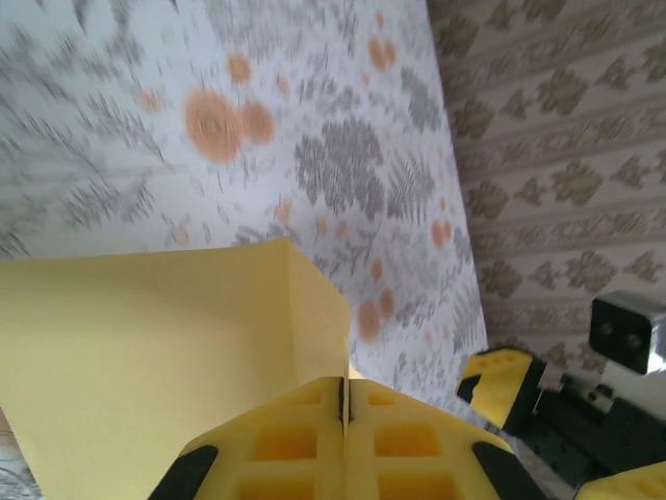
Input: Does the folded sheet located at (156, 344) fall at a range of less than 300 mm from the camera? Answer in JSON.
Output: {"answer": true}
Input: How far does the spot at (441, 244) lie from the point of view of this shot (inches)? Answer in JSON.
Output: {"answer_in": 22.0}
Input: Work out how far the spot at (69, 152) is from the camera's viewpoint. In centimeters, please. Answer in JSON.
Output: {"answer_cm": 18.9}
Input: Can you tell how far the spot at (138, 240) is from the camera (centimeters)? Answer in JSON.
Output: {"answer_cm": 21.2}
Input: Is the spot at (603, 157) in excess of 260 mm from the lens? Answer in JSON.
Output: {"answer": true}
